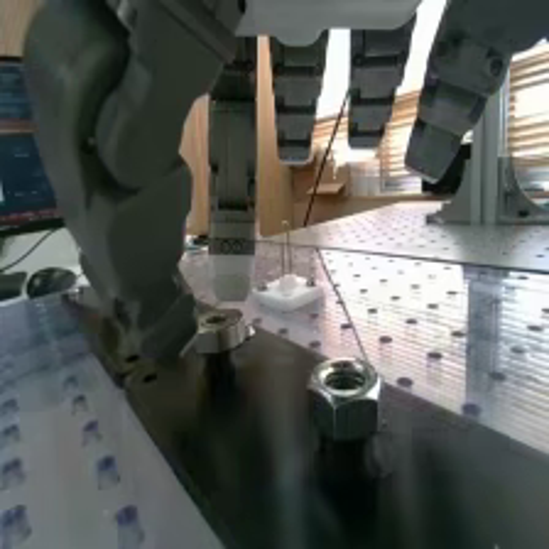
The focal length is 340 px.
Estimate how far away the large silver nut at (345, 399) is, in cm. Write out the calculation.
Physical size: about 1.7 cm
Opposite edges: (310, 399), (378, 399)
Apparent size = 378 - 310 = 68 px
Distance from the camera = focal length * physical size / apparent size = 340 * 1.7 / 68 = 8.5 cm
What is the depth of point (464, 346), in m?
0.150
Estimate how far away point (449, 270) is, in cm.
25.2
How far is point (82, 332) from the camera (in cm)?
22.1
